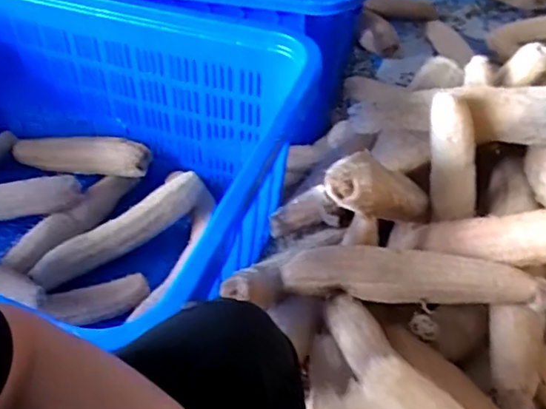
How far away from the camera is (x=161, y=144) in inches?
43.02

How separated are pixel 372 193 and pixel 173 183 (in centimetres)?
41.0

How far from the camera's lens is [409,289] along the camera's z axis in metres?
0.742

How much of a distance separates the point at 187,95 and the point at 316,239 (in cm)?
34.3

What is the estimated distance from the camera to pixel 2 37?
1052mm

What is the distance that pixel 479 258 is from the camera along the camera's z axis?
2.508 feet

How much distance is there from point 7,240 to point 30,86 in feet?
1.076

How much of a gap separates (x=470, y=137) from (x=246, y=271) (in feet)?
1.275

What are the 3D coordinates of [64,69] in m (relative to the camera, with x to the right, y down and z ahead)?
(-0.402, -0.261, 1.046)

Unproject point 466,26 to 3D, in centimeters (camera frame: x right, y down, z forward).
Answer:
(54.4, -50.2, 159.9)

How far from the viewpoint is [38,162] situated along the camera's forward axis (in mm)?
1151

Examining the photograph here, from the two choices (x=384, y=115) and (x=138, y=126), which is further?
(x=138, y=126)

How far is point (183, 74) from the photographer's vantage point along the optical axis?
0.958 meters

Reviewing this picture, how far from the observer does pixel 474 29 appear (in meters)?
1.601

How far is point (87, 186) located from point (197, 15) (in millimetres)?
433

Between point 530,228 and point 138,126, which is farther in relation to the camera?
point 138,126

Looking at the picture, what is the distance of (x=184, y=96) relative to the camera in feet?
3.246

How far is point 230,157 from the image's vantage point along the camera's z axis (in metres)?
1.077

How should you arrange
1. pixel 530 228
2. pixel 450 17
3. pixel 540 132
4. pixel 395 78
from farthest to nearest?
1. pixel 450 17
2. pixel 395 78
3. pixel 540 132
4. pixel 530 228

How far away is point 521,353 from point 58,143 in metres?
0.921

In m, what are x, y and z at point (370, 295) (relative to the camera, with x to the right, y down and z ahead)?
(0.132, 0.125, 0.770)

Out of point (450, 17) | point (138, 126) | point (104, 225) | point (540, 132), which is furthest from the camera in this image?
point (450, 17)
